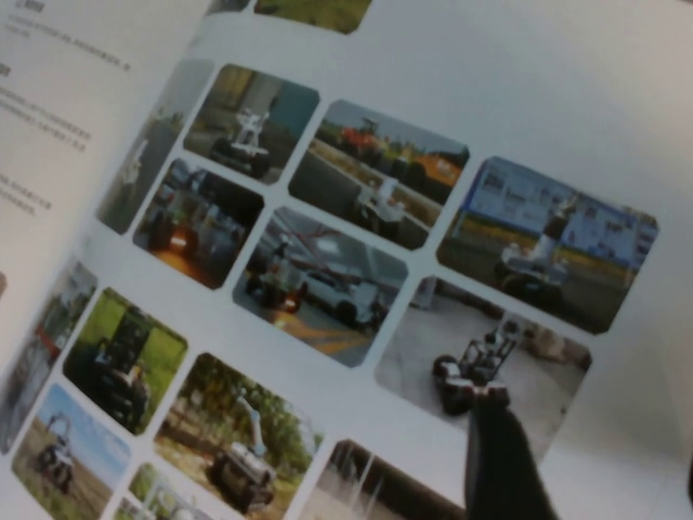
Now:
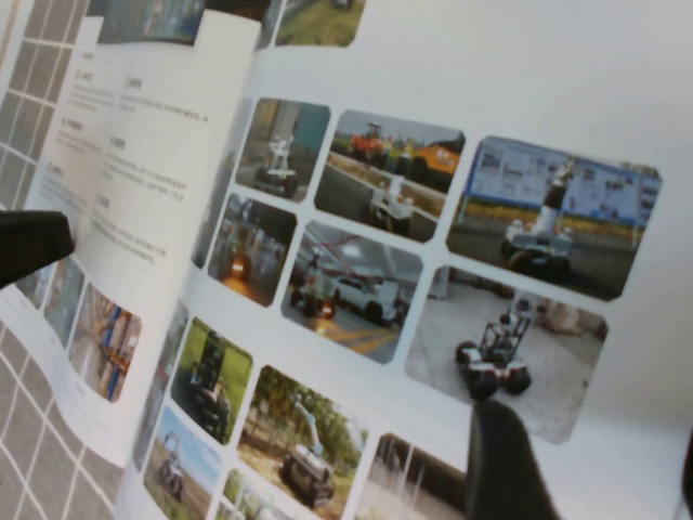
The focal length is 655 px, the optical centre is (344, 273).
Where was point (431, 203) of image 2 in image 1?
[425, 211]
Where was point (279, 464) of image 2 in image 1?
[209, 462]
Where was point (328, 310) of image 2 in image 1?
[292, 303]
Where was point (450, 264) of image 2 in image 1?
[439, 276]
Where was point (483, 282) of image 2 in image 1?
[471, 298]
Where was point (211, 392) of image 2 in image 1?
[125, 375]
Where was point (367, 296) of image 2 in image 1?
[340, 295]
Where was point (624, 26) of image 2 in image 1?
[635, 84]
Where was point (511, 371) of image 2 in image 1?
[490, 390]
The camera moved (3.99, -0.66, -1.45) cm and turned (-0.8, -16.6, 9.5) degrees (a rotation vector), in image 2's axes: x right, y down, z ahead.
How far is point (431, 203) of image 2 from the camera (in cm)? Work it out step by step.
Same point in image 1: (425, 211)
Lens distortion: small
Without the rotation = (425, 211) rotated by (0.8, 16.6, -9.5) degrees = (617, 166)
Disparity in x = 617 - 431 = 186 px
Pixels from centre = 617 - 344 = 273 px
Depth = (focal length · move right - pixels from centre · move ahead) / disparity = (655 · 3.99 - 273 · (-1.45)) / 186 = (2613.45 - (-395.85)) / 186 = 3009.3 / 186 = 16.2 cm
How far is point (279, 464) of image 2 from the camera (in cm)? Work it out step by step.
Same point in image 1: (209, 462)
Lens distortion: small
Without the rotation = (209, 462) rotated by (0.8, 16.6, -9.5) degrees = (432, 454)
Disparity in x = 432 - 279 = 153 px
Pixels from centre = 432 - 344 = 88 px
Depth = (focal length · move right - pixels from centre · move ahead) / disparity = (655 · 3.99 - 88 · (-1.45)) / 153 = (2613.45 - (-127.6)) / 153 = 2741.05 / 153 = 17.9 cm
